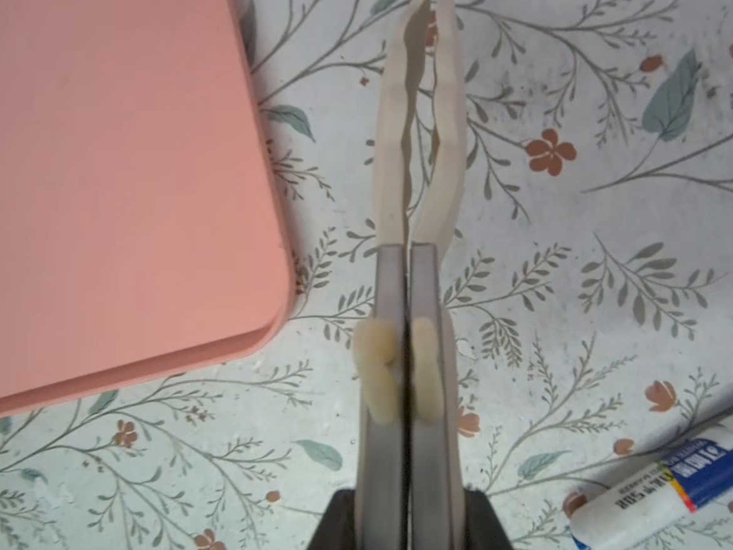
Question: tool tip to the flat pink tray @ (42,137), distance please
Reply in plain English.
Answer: From the fingertips, the distance to the flat pink tray @ (42,137) comes to 27.4 centimeters.

